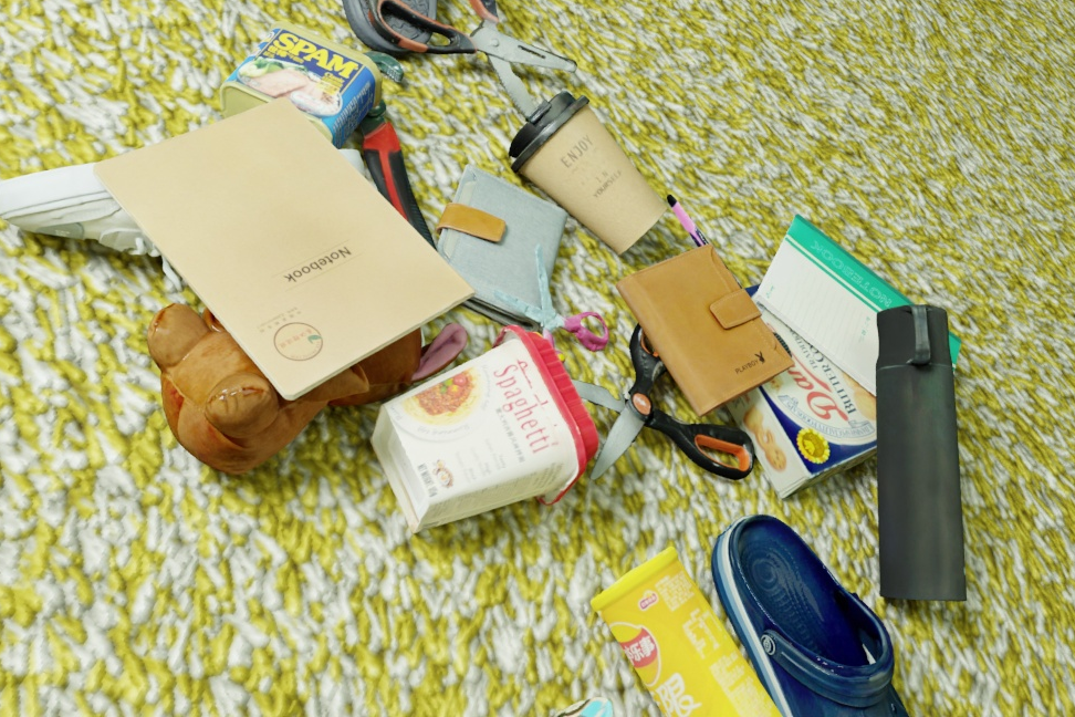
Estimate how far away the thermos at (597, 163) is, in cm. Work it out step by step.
Opposite edges: (527, 118), (657, 221)
Real size across the view ≈ 14.7 cm
Size in the image = √((657 - 527)² + (221 - 118)²) = 166 px
Focal length ≈ 1010 px
Depth = focal length · real size / size in the image = 1010 · 14.7 / 166 = 89.4 cm
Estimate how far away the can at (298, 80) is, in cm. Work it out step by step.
Opposite edges: (239, 64), (378, 102)
Real size across the view ≈ 11.5 cm
Size in the image = √((378 - 239)² + (102 - 64)²) = 144 px
Depth = focal length · real size / size in the image = 1010 · 11.5 / 144 = 80.7 cm
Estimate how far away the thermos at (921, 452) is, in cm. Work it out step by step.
Opposite edges: (912, 304), (923, 600)
Real size across the view ≈ 24.7 cm
Size in the image = √((923 - 912)² + (600 - 304)²) = 296 px
Depth = focal length · real size / size in the image = 1010 · 24.7 / 296 = 84.3 cm
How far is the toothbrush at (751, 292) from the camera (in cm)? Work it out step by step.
Opposite edges: (671, 208), (788, 345)
Real size across the view ≈ 16.0 cm
Size in the image = √((788 - 671)² + (345 - 208)²) = 180 px
Depth = focal length · real size / size in the image = 1010 · 16.0 / 180 = 89.8 cm
